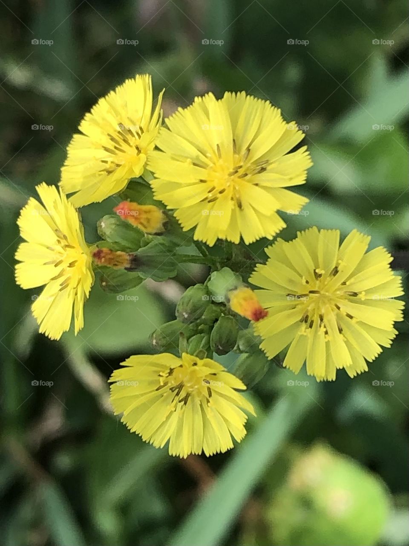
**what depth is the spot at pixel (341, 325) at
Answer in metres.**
The depth is 0.058 m.

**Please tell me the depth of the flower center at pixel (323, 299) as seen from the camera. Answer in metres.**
Somewhere near 0.058 m.

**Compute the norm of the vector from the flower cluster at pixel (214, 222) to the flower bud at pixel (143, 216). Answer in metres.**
Looks like 0.005 m.

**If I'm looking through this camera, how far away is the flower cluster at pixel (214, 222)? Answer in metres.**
0.054 m from the camera.

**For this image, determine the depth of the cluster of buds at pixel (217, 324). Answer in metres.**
Looks like 0.055 m.

